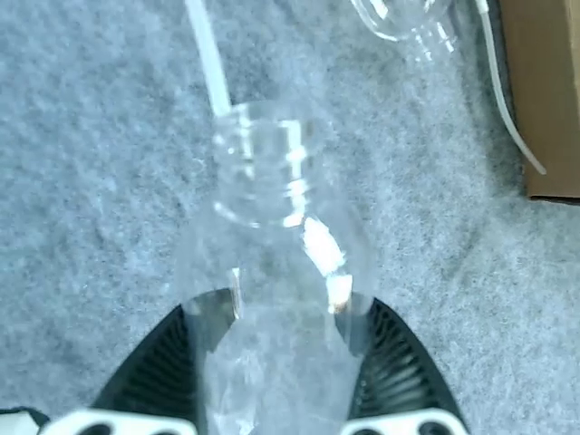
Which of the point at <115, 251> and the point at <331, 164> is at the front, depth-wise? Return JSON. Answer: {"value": "point at <115, 251>"}
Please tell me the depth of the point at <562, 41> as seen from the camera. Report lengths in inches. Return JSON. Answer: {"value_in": 7.6}
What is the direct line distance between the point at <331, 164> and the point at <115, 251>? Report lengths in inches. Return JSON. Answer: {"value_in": 3.9}
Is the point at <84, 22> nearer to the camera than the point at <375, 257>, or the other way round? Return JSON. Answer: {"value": "point at <84, 22>"}
